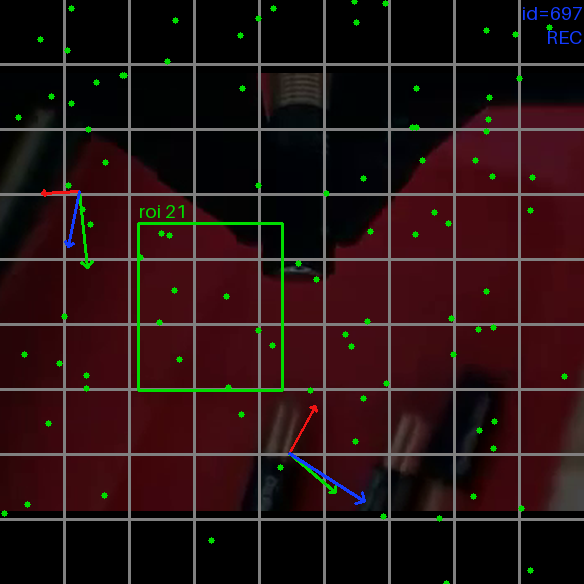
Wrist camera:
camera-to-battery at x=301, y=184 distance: 100mm
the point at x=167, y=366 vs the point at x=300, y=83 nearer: The point at x=300, y=83
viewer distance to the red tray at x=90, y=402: 184mm
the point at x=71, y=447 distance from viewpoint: 180mm
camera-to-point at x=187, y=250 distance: 200mm
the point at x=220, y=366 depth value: 180mm
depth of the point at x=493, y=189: 183mm
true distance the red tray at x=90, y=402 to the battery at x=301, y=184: 123mm
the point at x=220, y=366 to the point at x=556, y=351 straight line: 107mm
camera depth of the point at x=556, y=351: 154mm
